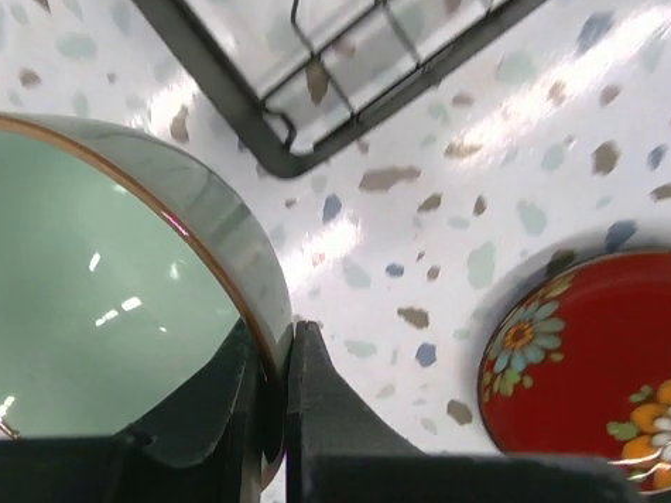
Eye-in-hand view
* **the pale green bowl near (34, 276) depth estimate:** 15.7 cm
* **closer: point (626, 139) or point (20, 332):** point (20, 332)
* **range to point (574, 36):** 25.4 cm
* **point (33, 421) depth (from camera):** 16.1 cm
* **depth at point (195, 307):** 15.8 cm
